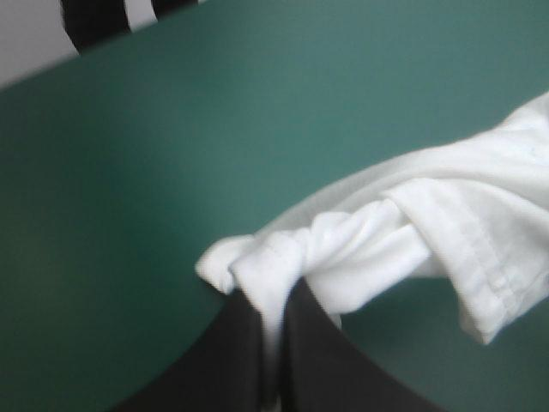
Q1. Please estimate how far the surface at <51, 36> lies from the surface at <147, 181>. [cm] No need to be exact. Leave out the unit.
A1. 115

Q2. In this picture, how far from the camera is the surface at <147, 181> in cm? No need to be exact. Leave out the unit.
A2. 49

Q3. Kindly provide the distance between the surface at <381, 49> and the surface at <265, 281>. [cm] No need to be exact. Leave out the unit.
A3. 49

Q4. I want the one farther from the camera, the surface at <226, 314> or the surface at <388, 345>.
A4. surface at <388, 345>

